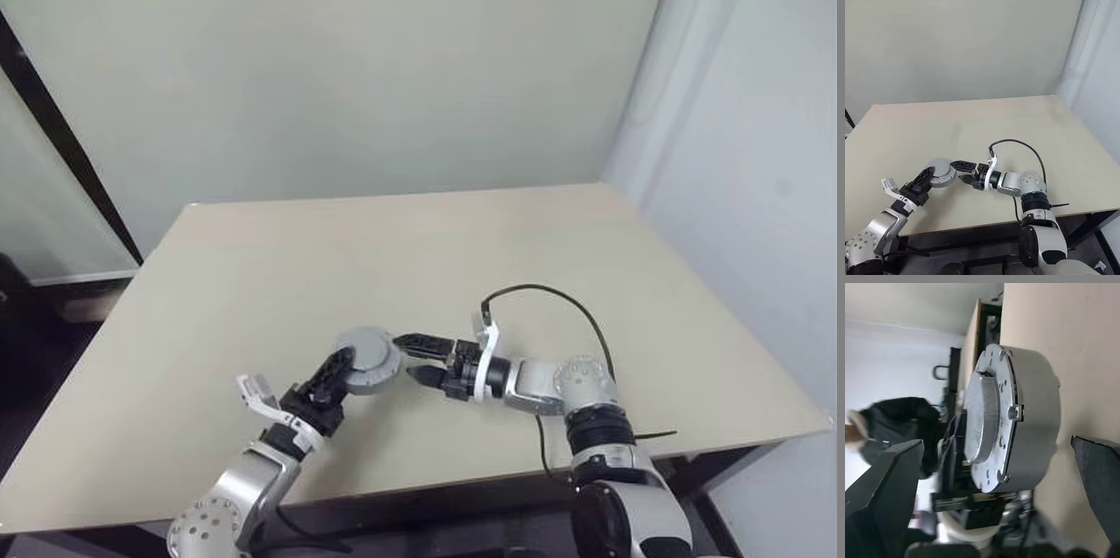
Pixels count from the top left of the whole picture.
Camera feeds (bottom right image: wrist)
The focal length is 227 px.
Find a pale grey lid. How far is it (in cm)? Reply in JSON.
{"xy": [986, 427], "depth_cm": 11.2}
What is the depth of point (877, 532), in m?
0.061
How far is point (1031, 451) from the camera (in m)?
0.102
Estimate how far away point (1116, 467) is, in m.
0.074
